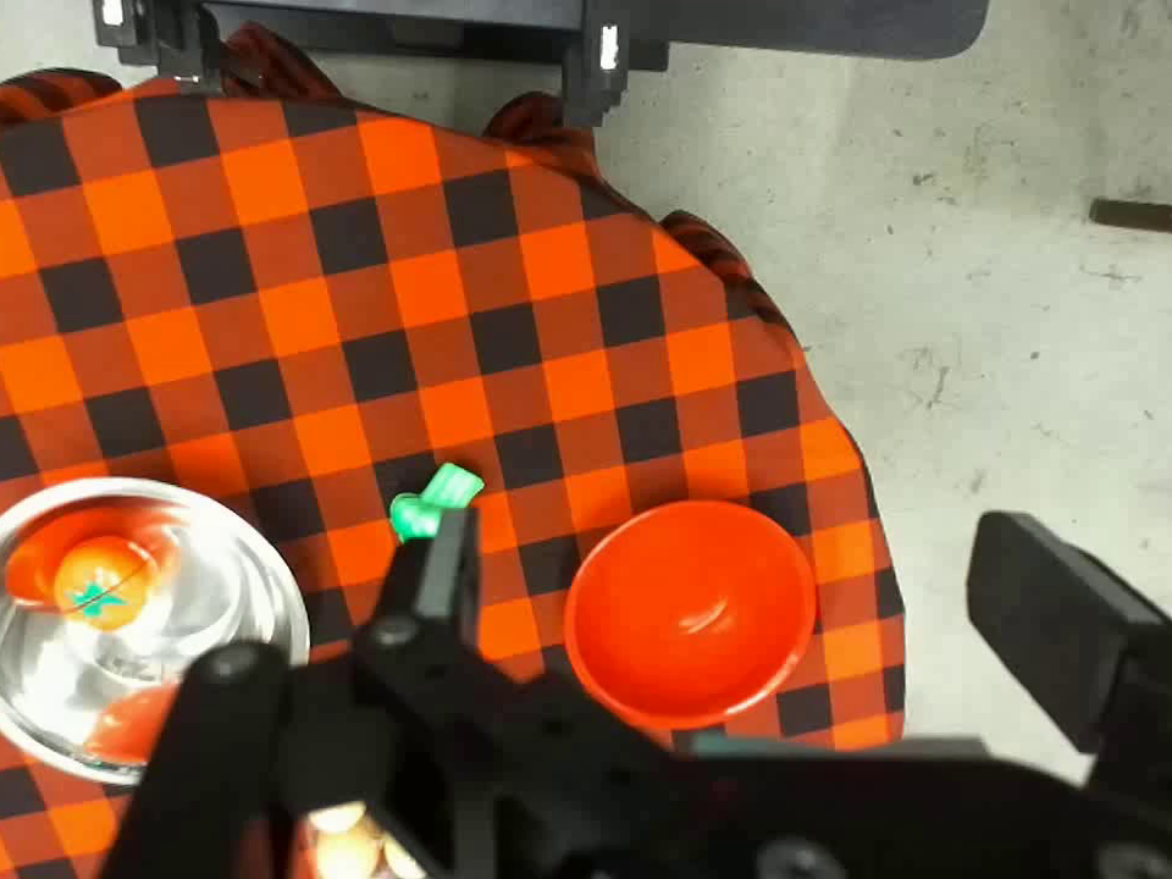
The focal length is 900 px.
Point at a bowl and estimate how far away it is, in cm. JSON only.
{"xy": [690, 612], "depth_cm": 60.1}
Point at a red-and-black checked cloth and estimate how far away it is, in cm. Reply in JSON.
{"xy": [244, 297], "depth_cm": 54.1}
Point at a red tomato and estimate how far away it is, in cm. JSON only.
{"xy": [126, 734], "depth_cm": 57.8}
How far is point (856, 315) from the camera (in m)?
1.247
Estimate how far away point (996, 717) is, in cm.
149.6
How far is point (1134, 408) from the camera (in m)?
1.322
